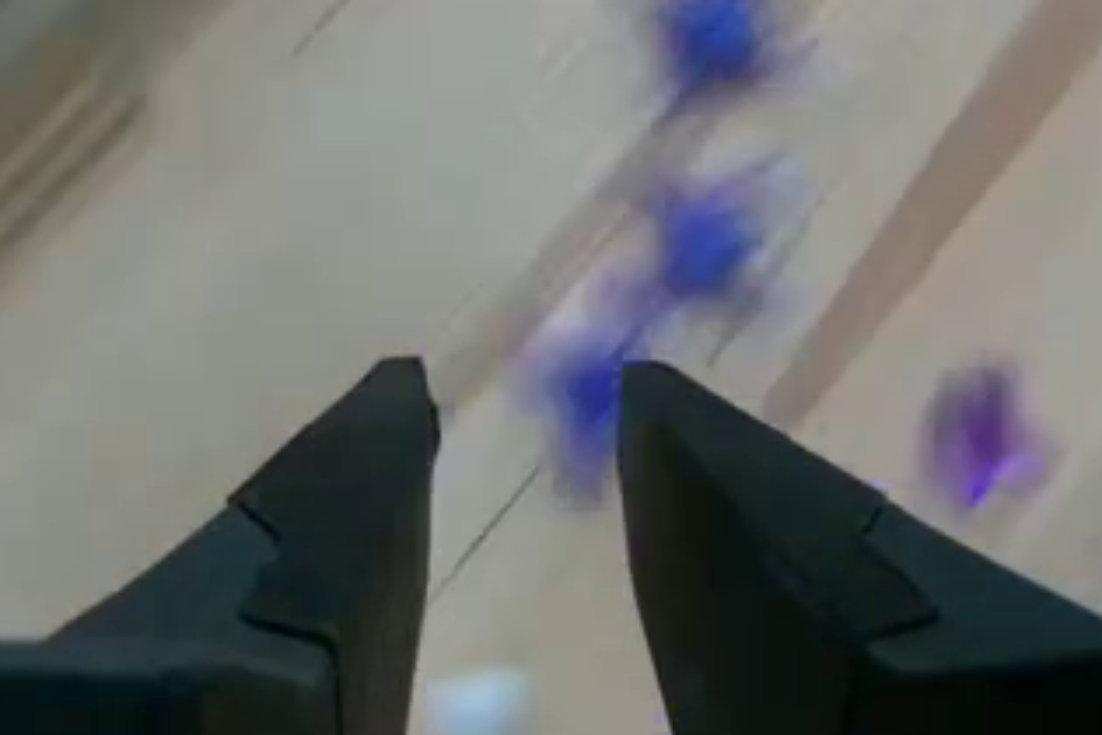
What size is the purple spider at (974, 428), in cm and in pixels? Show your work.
Real size ≈ 2.1 cm
Edge pixels: (952, 376), (1002, 492)
Size in pixels = sqrt((1002 - 952)^2 + (492 - 376)^2) = 126 px
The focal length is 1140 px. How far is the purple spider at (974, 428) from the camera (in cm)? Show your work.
Distance from the camera = focal length * real size / size in pixels = 1140 * 2.1 / 126 = 19.0 cm
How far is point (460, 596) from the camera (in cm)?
17.2
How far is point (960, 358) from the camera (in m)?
0.193
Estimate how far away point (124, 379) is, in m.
0.168
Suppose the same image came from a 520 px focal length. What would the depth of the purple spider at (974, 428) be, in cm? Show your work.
Distance from the camera = focal length * real size / size in pixels = 520 * 2.1 / 126 = 8.7 cm
